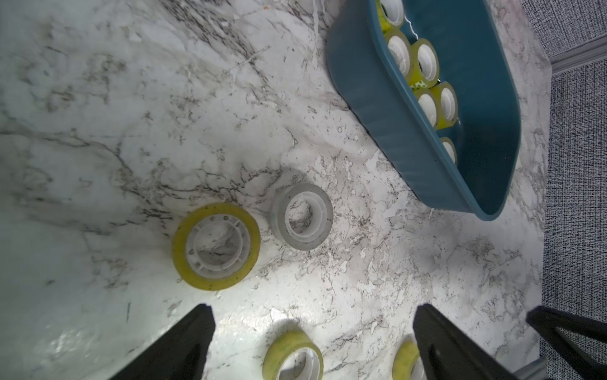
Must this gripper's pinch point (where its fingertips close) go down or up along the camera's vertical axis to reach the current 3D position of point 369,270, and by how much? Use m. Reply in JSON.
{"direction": "down", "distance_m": 0.020}

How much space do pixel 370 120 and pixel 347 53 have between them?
0.053 metres

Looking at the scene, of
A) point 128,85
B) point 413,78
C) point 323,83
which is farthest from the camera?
point 413,78

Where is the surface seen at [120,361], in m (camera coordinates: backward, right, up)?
(-0.112, -0.101, -0.083)

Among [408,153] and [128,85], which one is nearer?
[128,85]

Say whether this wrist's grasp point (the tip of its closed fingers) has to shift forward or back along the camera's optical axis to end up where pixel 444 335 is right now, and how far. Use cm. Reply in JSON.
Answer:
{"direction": "back", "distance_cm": 2.1}

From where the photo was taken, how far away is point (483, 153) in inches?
10.34

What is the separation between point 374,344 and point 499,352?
337mm

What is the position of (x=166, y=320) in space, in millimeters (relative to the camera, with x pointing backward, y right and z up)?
(-123, -83, -69)

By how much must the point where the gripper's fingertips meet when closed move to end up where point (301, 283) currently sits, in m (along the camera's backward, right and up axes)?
(-0.074, -0.007, -0.016)

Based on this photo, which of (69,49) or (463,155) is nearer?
(69,49)

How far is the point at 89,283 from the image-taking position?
107mm

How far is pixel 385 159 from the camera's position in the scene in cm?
22.0

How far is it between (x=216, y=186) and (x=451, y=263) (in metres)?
0.307

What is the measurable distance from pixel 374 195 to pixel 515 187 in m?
0.393

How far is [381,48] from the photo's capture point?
0.127m

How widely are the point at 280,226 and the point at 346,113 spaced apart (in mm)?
116

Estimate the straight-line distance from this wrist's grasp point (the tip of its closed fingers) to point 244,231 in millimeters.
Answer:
62

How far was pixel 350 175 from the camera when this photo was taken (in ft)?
0.644

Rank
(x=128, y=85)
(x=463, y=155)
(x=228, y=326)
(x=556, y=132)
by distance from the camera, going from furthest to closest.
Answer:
(x=556, y=132) > (x=463, y=155) > (x=228, y=326) > (x=128, y=85)

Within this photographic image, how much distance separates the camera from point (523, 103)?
43.9 centimetres

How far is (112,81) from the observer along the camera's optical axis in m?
0.111

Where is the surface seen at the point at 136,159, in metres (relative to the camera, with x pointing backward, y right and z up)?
(-0.116, -0.095, 0.018)

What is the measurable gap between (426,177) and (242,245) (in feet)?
0.555

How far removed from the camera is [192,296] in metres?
0.130

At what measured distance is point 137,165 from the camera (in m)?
0.117

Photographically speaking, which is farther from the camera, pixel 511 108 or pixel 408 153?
pixel 511 108
